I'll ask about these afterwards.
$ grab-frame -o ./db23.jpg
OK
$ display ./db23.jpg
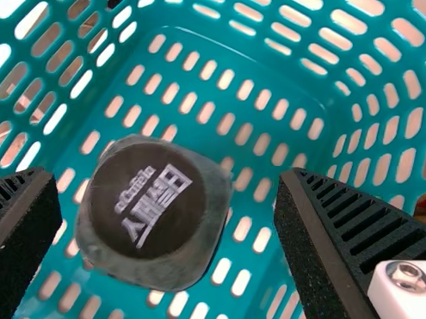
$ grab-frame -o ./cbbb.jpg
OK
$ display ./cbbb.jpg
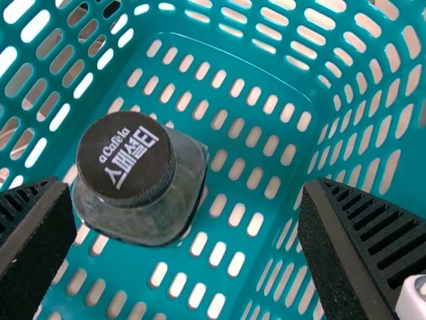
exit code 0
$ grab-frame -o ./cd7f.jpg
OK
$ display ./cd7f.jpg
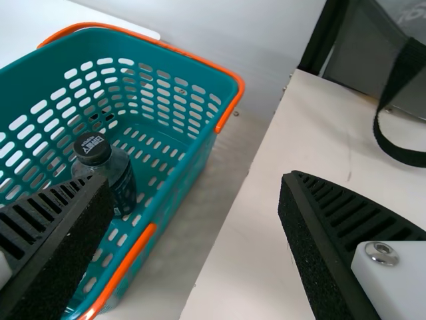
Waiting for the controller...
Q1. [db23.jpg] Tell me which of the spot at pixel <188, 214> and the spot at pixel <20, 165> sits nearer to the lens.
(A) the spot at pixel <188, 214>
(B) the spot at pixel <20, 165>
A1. A

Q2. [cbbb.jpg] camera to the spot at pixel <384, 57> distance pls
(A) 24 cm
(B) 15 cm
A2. A

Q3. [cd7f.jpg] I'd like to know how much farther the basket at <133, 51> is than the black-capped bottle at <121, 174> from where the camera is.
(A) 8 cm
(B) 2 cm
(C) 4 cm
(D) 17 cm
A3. A

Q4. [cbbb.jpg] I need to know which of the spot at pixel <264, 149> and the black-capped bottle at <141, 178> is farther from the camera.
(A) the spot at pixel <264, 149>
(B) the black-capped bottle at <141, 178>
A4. A

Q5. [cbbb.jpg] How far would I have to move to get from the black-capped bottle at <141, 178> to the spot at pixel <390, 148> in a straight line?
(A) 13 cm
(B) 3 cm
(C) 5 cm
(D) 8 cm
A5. A

